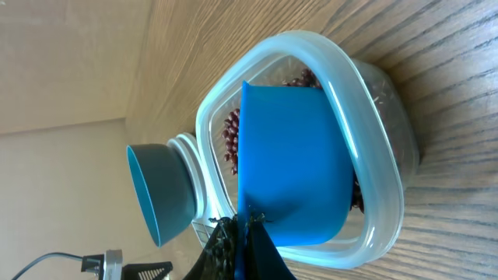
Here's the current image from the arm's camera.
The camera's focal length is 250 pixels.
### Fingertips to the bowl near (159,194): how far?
About 26.9 cm.

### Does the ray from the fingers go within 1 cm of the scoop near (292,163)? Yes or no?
No.

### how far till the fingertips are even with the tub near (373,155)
About 0.9 cm.

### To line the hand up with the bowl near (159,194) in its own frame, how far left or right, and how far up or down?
11.7 cm left, 13.5 cm down.

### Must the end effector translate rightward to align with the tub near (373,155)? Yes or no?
Yes.

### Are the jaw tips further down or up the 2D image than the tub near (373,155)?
Down.

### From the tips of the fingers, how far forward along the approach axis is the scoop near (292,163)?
About 1.8 cm.

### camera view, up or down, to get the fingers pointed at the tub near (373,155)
Up.

